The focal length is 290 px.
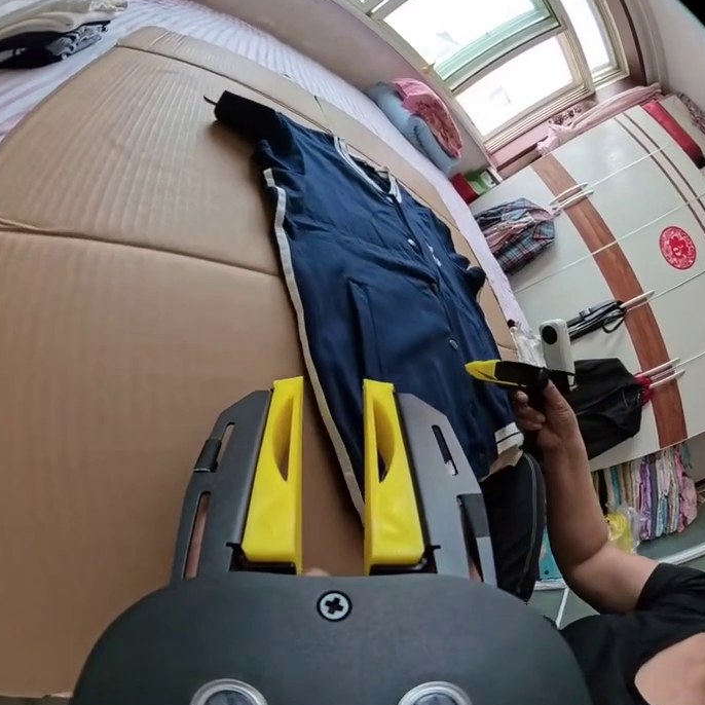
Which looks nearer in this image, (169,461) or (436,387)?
(169,461)

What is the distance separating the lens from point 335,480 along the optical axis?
27.5 cm

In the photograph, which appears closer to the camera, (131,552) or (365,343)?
(131,552)

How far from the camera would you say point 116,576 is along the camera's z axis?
10.7 centimetres

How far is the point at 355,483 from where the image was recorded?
26.6 centimetres

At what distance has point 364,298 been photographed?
0.408 meters

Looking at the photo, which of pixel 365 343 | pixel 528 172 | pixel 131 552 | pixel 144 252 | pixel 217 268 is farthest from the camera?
pixel 528 172

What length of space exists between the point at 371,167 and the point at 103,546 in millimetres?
957

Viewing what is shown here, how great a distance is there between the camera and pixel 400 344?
43.8 centimetres

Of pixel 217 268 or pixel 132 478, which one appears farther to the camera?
pixel 217 268

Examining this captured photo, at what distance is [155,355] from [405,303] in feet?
1.344

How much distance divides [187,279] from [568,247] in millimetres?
3595

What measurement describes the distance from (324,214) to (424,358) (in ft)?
0.951

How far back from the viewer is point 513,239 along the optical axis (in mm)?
2772

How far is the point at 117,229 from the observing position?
0.655 ft

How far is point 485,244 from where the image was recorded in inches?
84.89

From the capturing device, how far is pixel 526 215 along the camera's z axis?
268.0 cm

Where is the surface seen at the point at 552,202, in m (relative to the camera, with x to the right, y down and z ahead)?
(2.299, -1.744, 2.661)

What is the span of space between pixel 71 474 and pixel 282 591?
18.0 centimetres

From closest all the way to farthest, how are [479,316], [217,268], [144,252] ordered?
[144,252] → [217,268] → [479,316]

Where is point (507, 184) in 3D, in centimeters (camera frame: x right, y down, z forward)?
(195.8, -212.7, 305.5)

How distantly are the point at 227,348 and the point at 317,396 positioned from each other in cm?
10.3

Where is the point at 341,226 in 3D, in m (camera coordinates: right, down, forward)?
(-0.016, -0.217, 0.476)
